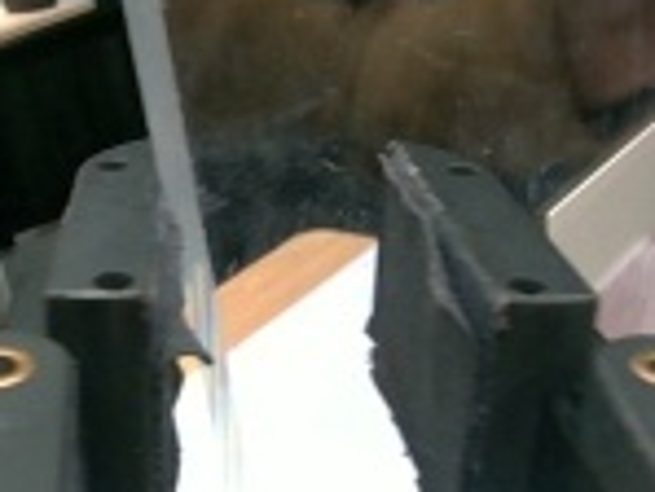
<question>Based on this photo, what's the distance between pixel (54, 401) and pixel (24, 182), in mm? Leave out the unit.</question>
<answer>2476</answer>
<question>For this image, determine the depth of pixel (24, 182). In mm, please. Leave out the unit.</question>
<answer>2419</answer>
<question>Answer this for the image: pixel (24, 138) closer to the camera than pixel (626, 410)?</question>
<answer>No</answer>
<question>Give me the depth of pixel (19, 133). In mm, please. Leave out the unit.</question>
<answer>2390</answer>
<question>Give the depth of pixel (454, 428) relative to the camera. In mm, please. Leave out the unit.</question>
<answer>94</answer>
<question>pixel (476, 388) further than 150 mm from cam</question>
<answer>No</answer>
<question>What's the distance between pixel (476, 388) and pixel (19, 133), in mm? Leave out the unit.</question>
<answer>2457</answer>
